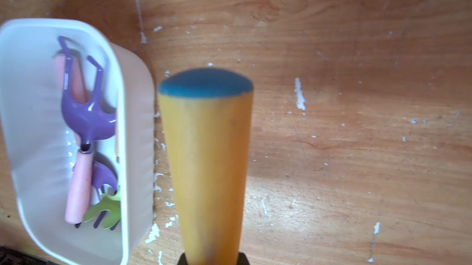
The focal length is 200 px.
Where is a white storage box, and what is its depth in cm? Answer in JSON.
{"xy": [42, 147], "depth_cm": 25.1}
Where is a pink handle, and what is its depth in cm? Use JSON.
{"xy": [81, 181], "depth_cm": 25.5}
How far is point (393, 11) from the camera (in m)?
0.150
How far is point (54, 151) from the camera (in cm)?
26.4
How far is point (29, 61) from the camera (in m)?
0.219
